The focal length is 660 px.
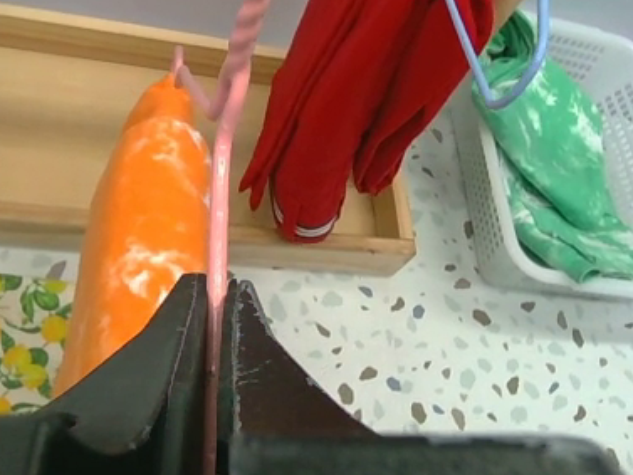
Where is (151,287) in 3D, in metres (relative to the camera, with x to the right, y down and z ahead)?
(-0.062, 0.019, 0.245)

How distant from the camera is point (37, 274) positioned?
549 mm

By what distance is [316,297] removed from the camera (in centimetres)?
63.7

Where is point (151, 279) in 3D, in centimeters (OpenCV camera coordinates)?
(-6.3, 1.6, 24.7)

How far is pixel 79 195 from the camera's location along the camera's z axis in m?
0.592

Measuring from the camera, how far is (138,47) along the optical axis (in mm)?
655

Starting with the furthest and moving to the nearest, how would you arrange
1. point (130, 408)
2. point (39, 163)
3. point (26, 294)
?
point (39, 163) > point (26, 294) > point (130, 408)

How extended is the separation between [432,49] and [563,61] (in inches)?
20.67

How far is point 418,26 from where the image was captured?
0.363 m

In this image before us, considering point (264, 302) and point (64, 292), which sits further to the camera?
point (264, 302)

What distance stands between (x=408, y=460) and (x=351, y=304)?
616 mm

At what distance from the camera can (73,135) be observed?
2.021 ft

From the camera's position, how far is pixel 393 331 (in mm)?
651

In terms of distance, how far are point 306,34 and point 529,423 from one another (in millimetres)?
430

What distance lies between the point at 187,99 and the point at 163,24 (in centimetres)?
43.8

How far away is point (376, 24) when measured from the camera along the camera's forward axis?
0.375 meters

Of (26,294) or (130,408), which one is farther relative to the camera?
(26,294)

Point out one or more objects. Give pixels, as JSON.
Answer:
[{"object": "thin pink wire hanger", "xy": [240, 51]}]
